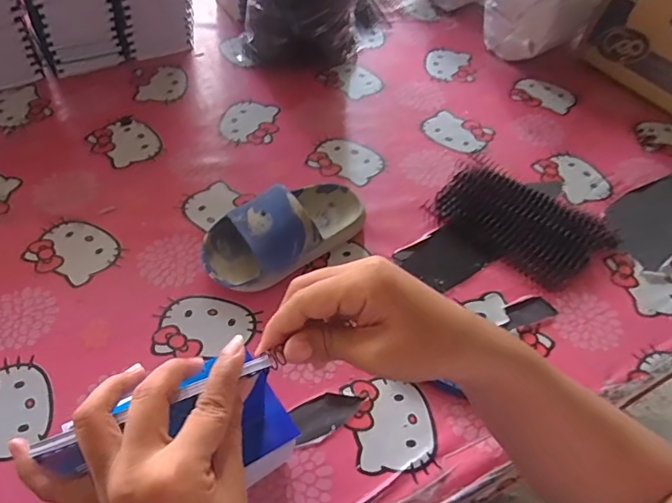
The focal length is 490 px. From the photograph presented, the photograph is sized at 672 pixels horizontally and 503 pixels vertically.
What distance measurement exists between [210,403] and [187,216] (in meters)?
0.306

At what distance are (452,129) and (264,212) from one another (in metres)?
0.315

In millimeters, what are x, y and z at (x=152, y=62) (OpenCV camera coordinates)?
(-256, -259, 673)

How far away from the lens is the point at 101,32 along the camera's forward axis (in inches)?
24.20

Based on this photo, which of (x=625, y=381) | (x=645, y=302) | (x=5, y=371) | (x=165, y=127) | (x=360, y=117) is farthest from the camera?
(x=360, y=117)

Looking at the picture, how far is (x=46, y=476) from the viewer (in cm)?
22.0

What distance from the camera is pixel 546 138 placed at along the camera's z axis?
0.680 m

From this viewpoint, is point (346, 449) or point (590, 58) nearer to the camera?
point (346, 449)

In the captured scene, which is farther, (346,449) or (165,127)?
(165,127)

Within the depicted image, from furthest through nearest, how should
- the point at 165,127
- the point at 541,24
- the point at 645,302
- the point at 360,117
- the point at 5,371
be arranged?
the point at 541,24
the point at 360,117
the point at 165,127
the point at 645,302
the point at 5,371

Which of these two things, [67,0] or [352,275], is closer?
[352,275]

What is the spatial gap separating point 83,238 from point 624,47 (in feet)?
2.428

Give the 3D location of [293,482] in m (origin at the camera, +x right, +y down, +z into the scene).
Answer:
(-0.032, 0.173, 0.352)

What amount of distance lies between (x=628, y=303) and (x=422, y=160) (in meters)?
0.256

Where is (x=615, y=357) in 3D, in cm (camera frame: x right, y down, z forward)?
(24.5, 9.8, 47.9)

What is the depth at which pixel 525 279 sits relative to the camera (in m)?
0.514

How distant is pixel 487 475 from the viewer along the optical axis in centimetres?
38.3

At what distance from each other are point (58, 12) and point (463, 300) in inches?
22.29

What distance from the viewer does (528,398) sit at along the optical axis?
0.948ft

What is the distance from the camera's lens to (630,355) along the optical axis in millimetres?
481

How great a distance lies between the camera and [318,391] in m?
0.401

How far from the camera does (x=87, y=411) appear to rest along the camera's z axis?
0.716 ft

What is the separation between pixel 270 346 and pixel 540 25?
2.134 ft
